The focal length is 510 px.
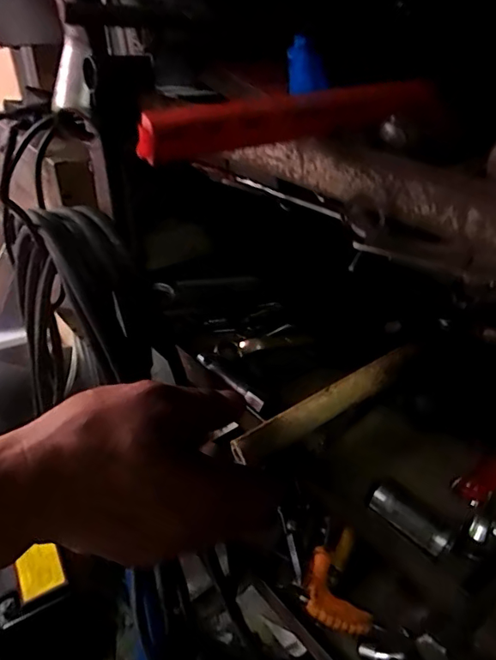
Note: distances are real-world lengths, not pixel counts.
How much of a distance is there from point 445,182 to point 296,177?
80 mm

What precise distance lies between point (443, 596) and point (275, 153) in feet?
0.81

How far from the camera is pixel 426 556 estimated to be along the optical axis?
0.28 m

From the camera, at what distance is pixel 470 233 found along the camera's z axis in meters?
0.19

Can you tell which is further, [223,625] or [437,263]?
[223,625]

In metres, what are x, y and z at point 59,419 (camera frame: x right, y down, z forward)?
(-0.092, 0.044, 0.249)

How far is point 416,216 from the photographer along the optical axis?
20.7cm

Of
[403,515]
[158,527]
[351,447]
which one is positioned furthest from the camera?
[351,447]

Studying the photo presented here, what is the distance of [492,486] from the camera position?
1.049ft

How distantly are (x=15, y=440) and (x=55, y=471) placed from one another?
0.084ft

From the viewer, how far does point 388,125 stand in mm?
224

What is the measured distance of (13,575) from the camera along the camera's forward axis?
59.6 cm

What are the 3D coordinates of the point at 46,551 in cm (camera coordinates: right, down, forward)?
(-24.3, 26.8, 61.7)

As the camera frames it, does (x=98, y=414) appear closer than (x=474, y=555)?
Yes

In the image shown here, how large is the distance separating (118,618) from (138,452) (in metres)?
0.66

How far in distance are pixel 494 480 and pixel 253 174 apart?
0.786 ft

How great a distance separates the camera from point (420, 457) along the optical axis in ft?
1.14

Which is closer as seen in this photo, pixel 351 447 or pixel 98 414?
pixel 98 414

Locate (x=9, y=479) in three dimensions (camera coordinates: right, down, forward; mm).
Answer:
(-105, 66, 226)

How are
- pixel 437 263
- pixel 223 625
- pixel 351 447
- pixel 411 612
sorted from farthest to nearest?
1. pixel 223 625
2. pixel 411 612
3. pixel 351 447
4. pixel 437 263

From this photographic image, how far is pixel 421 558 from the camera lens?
10.88 inches

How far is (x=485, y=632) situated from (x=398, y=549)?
5.5 centimetres

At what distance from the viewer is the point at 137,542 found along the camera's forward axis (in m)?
0.26
